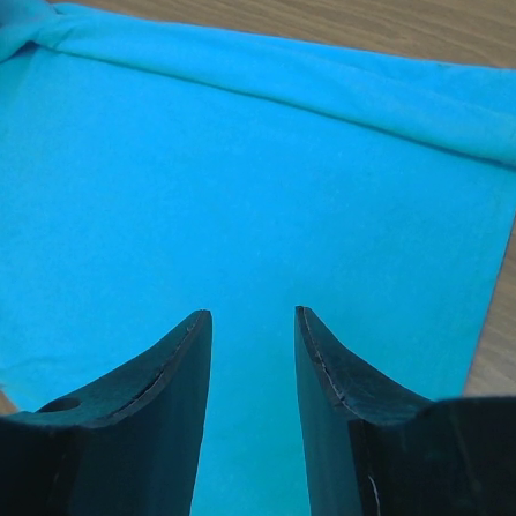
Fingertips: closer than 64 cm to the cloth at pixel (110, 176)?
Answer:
Yep.
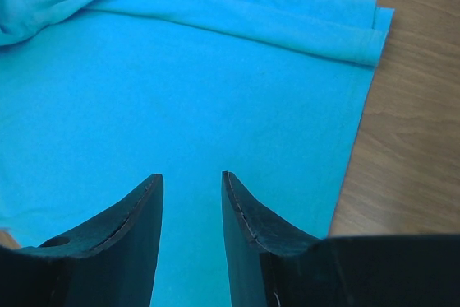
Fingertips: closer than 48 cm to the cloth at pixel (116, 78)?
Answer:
Yep.
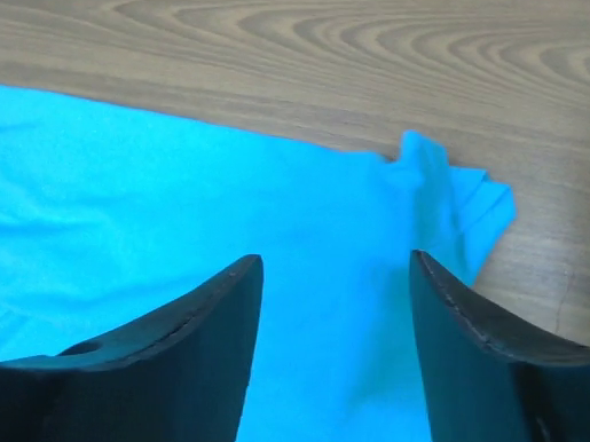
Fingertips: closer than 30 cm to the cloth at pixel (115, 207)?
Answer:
Yep.
